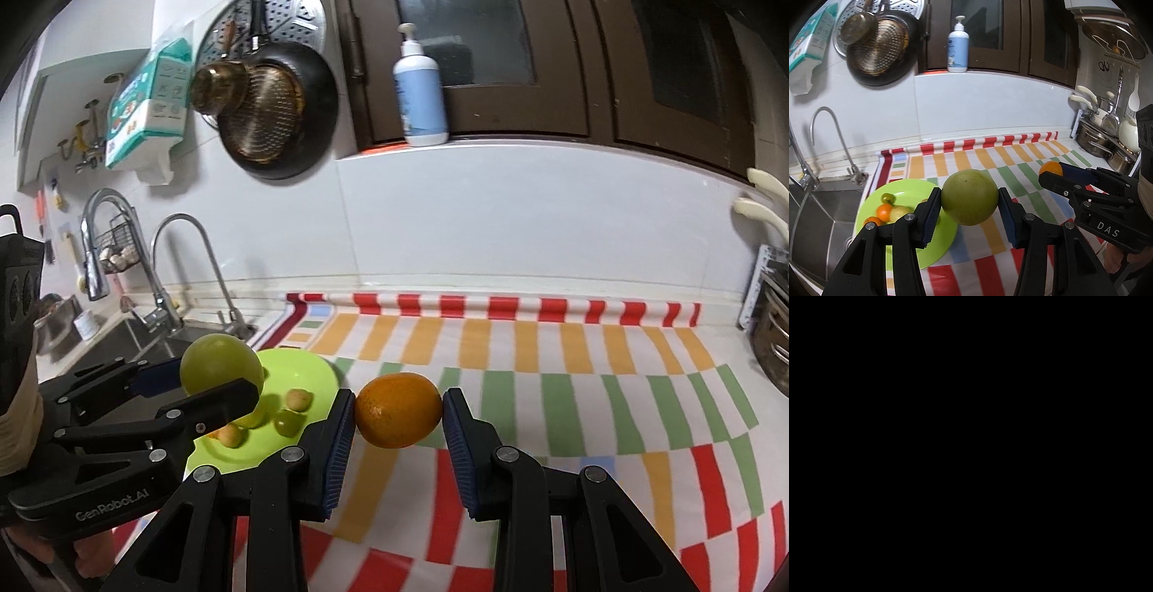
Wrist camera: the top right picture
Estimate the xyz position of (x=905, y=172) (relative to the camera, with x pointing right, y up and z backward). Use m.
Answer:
(-0.180, -0.051, -0.368)

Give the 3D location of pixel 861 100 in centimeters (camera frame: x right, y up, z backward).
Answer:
(-31.7, 16.1, -29.9)

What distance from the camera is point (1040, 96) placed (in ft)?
1.48

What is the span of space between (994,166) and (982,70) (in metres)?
0.32

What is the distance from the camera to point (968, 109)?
0.42m

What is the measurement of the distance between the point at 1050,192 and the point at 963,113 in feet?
1.12

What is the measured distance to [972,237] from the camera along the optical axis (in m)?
0.23

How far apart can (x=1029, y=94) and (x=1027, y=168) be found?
10.32 inches

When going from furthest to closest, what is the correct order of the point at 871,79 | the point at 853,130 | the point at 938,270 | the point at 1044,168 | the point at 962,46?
1. the point at 853,130
2. the point at 962,46
3. the point at 871,79
4. the point at 938,270
5. the point at 1044,168

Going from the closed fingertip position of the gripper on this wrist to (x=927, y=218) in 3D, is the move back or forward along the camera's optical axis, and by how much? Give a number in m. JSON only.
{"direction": "back", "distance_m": 0.054}

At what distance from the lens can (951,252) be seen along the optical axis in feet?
0.66

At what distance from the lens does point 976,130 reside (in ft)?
1.53

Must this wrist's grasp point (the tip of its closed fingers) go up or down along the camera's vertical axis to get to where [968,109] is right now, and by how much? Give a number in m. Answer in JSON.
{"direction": "up", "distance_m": 0.175}

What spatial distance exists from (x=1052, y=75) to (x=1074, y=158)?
1.234ft

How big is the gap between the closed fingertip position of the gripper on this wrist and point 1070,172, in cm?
12.8

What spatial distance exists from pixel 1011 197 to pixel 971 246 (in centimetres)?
15.0

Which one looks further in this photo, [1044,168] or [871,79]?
[871,79]

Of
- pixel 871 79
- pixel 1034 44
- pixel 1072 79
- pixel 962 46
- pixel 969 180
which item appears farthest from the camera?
pixel 1072 79

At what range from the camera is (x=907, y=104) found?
35.8cm

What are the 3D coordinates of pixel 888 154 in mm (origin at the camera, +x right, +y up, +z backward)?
(-260, 3, -397)

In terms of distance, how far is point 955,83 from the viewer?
1.188 feet

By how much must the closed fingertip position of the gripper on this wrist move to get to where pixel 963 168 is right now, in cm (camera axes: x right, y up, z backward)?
(-1.5, -0.3, -26.3)

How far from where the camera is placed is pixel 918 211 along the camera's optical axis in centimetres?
8.5

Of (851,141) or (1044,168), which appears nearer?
(1044,168)

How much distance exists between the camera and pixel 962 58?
0.33 meters

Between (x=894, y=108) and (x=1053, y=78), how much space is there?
656 mm

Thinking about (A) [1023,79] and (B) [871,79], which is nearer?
(B) [871,79]
